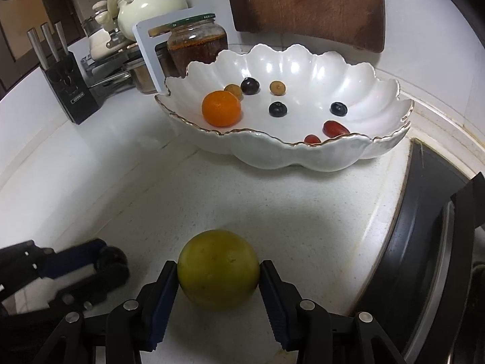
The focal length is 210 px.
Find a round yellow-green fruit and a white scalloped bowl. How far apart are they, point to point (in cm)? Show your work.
Round yellow-green fruit: at (218, 263), depth ≈ 9.9 cm
White scalloped bowl: at (263, 140), depth ≈ 11.1 cm
Difference in the image plane ≈ 7.0 cm
Depth difference = 11.1 - 9.9 = 1.2 cm
Distance = sqrt(difference in the image plane^2 + depth difference^2) = sqrt(7.0^2 + 1.2^2) = 7.1 cm
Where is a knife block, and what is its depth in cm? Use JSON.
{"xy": [64, 78], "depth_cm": 33.6}
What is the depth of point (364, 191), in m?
0.151
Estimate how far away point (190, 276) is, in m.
0.103
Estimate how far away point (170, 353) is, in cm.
11.2
